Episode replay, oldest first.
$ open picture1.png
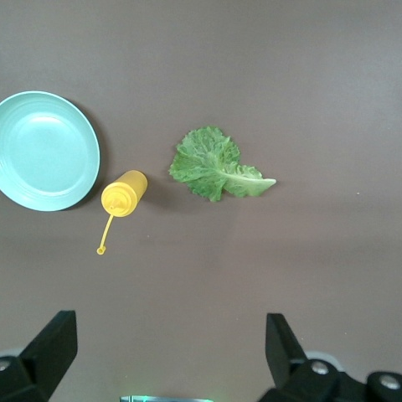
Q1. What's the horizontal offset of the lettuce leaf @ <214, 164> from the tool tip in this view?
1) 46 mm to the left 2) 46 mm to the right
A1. 2

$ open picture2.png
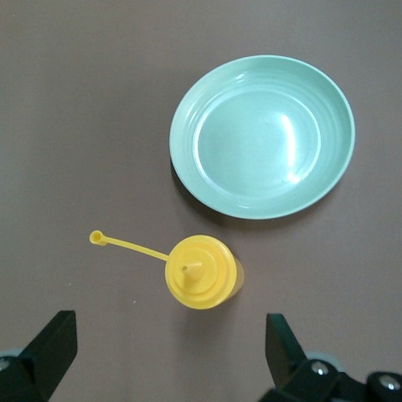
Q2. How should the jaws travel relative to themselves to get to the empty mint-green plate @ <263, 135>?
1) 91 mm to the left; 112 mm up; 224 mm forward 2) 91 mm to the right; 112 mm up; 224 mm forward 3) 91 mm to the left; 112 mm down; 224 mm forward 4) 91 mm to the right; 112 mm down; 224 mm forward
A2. 2

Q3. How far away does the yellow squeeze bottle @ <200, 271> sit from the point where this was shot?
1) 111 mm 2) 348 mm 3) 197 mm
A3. 3

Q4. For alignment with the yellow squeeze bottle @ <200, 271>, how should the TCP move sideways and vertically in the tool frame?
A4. 14 mm to the right; 14 mm up

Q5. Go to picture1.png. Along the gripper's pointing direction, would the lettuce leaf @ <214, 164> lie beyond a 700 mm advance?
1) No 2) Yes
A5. 1

